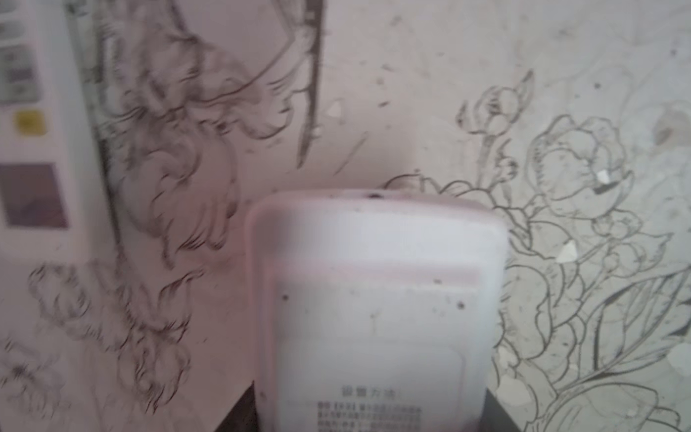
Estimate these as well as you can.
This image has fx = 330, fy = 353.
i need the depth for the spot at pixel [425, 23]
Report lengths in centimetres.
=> Somewhere near 10.5 centimetres.
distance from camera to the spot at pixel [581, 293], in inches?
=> The camera is 4.3 inches from the spot at pixel [581, 293].
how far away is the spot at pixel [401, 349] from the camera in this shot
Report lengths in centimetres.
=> About 7.3 centimetres.
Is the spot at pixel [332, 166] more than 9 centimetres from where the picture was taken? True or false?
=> True
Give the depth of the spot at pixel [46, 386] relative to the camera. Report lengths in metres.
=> 0.208 metres from the camera.
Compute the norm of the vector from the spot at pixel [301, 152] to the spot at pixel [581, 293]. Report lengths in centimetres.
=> Estimated: 11.0 centimetres.
